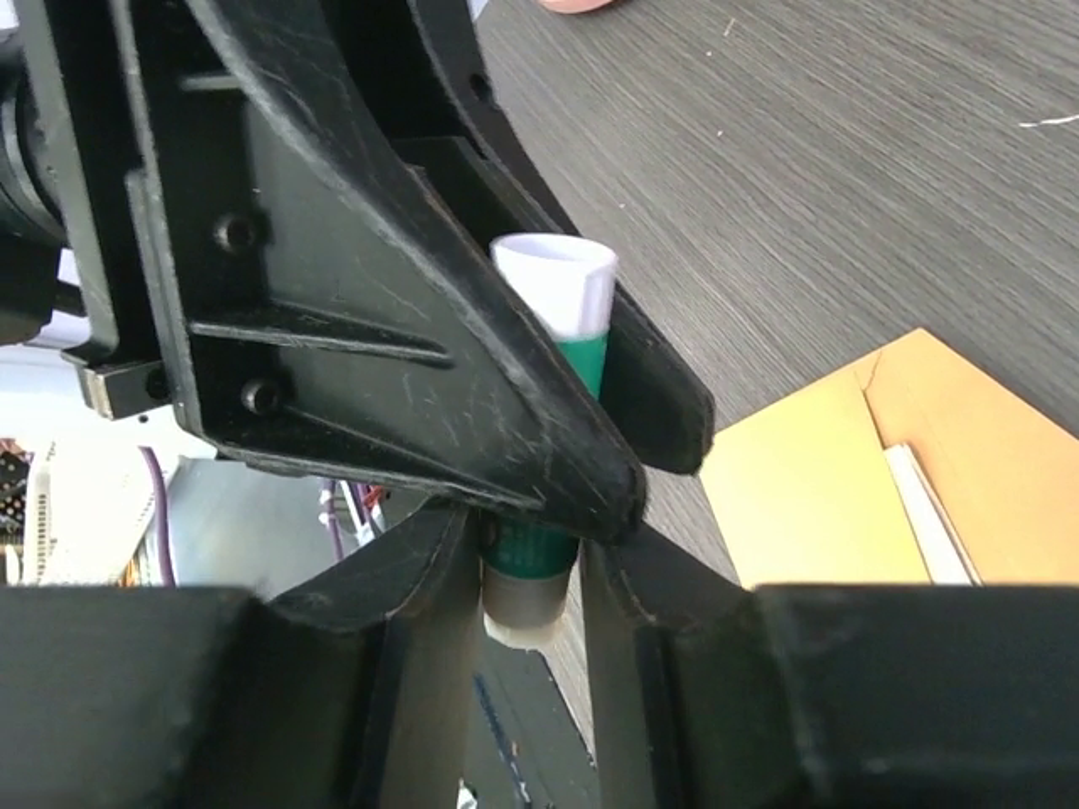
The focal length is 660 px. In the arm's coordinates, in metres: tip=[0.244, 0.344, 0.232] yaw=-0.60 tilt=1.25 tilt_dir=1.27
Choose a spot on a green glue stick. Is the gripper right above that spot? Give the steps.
Green glue stick: pixel (560, 273)
Spot straight below the gripper: (529, 483)
Gap right in the picture ≈ 0.046 m
Gap up in the picture ≈ 0.021 m
Picture right, in the arm's axes = (cos(yaw), sin(yaw)) = (cos(-0.60), sin(-0.60)) = (0.825, -0.565)
Picture up, in the arm's axes = (-sin(yaw), cos(yaw)) = (0.565, 0.825)
Move = gap right · picture right + gap up · picture up = 0.046 · (0.825, -0.565) + 0.021 · (0.565, 0.825) = (0.050, -0.009) m
New position = tip + move = (0.244, 0.344) + (0.050, -0.009) = (0.294, 0.335) m
Length of the move = √(0.050² + (-0.009)²) = 0.051 m
Lined up (within 0.02 m)? 0.051 ≥ 0.02, so no
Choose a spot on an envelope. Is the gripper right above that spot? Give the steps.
Envelope: pixel (799, 484)
Spot straight below the gripper: (529, 483)
Gap right in the picture ≈ -0.014 m (measured parallel to the ground, though from here the point appears right of the landing spot)
Gap up in the picture ≈ 0.024 m
Picture right, in the arm's axes = (cos(yaw), sin(yaw)) = (cos(-0.60), sin(-0.60)) = (0.825, -0.565)
Picture up, in the arm's axes = (-sin(yaw), cos(yaw)) = (0.565, 0.825)
Move = gap right · picture right + gap up · picture up = -0.014 · (0.825, -0.565) + 0.024 · (0.565, 0.825) = (0.002, 0.028) m
New position = tip + move = (0.244, 0.344) + (0.002, 0.028) = (0.246, 0.372) m
Length of the move = √(0.002² + 0.028²) = 0.028 m
Lined up (within 0.02 m)? 0.028 ≥ 0.02, so no
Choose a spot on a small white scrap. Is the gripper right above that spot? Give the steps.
Small white scrap: pixel (1047, 122)
Spot straight below the gripper: (529, 483)
Gap right in the picture ≈ 0.106 m
Gap up in the picture ≈ 0.164 m
Picture right, in the arm's axes = (cos(yaw), sin(yaw)) = (cos(-0.60), sin(-0.60)) = (0.825, -0.565)
Picture up, in the arm's axes = (-sin(yaw), cos(yaw)) = (0.565, 0.825)
Move = gap right · picture right + gap up · picture up = 0.106 · (0.825, -0.565) + 0.164 · (0.565, 0.825) = (0.180, 0.075) m
New position = tip + move = (0.244, 0.344) + (0.180, 0.075) = (0.424, 0.419) m
Length of the move = √(0.180² + 0.075²) = 0.195 m
Lined up (within 0.02 m)? 0.195 ≥ 0.02, so no
